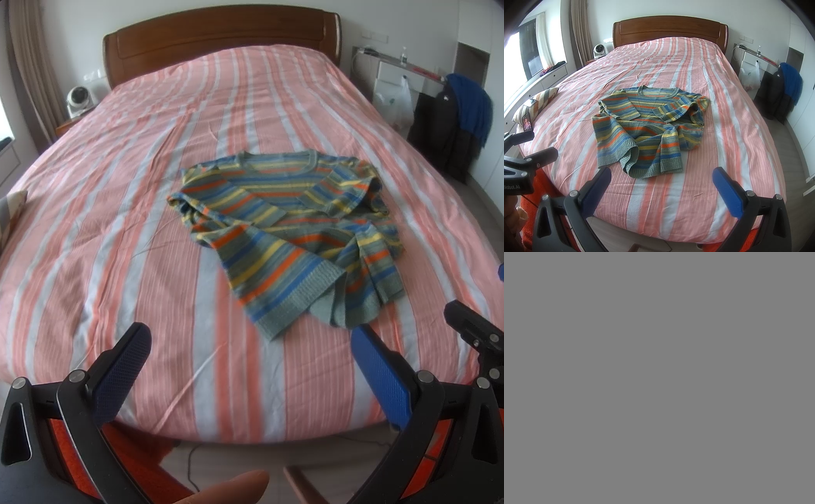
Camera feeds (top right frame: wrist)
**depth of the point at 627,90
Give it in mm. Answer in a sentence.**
Seen from the camera, the point at 627,90 lies at a depth of 539 mm.

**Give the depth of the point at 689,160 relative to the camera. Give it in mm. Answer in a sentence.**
The point at 689,160 has a depth from the camera of 292 mm.

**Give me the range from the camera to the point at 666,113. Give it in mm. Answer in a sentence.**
The point at 666,113 appears at a camera distance of 393 mm.

